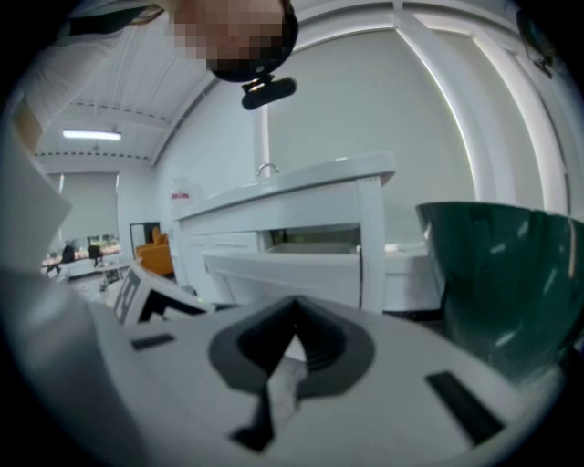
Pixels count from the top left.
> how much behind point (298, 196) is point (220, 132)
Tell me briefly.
Just about 82.6 centimeters.
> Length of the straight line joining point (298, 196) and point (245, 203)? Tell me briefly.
It comes to 18.6 centimeters.
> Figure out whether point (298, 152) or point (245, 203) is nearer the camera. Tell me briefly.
That would be point (245, 203).
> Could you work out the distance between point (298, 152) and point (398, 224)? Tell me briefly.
That's roughly 89.0 centimeters.
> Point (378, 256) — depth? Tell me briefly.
Estimated at 26.6 centimeters.
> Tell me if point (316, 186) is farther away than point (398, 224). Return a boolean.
false
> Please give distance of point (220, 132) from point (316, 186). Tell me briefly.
About 150.9 centimeters apart.
